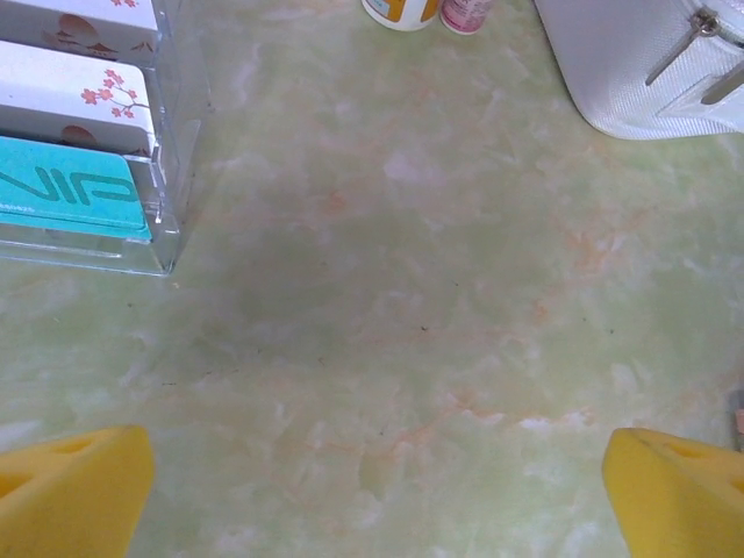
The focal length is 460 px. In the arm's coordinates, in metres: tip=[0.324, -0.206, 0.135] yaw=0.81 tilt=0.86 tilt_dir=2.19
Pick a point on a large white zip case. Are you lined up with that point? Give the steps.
Large white zip case: at (652, 69)
Spot straight below the gripper: (321, 428)
Offset right in the picture: about 0.156 m
Offset up in the picture: about 0.178 m
Picture right, in the arm's axes = (cos(yaw), sin(yaw)) = (cos(0.81), sin(0.81)) = (0.689, 0.724)
Picture up, in the arm's axes = (-sin(yaw), cos(yaw)) = (-0.724, 0.689)
Move = offset right * picture right + offset up * picture up = 0.156 * (0.689, 0.724) + 0.178 * (-0.724, 0.689) = (-0.021, 0.236) m
Goal = tip + move = (0.324, -0.206) + (-0.021, 0.236) = (0.303, 0.030) m
Distance to move = sqrt((-0.021)^2 + 0.236^2) = 0.237 m
Lined up (within 0.02 m)? 0.237 >= 0.02, so no
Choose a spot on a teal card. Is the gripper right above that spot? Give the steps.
Teal card: at (55, 186)
Spot straight below the gripper: (321, 428)
Offset right in the picture: about -0.114 m
Offset up in the picture: about 0.090 m
Picture right, in the arm's axes = (cos(yaw), sin(yaw)) = (cos(0.81), sin(0.81)) = (0.689, 0.724)
Picture up, in the arm's axes = (-sin(yaw), cos(yaw)) = (-0.724, 0.689)
Move = offset right * picture right + offset up * picture up = -0.114 * (0.689, 0.724) + 0.090 * (-0.724, 0.689) = (-0.144, -0.021) m
Goal = tip + move = (0.324, -0.206) + (-0.144, -0.021) = (0.180, -0.227) m
Distance to move = sqrt((-0.144)^2 + (-0.021)^2) = 0.146 m
Lined up (within 0.02 m)? 0.146 >= 0.02, so no
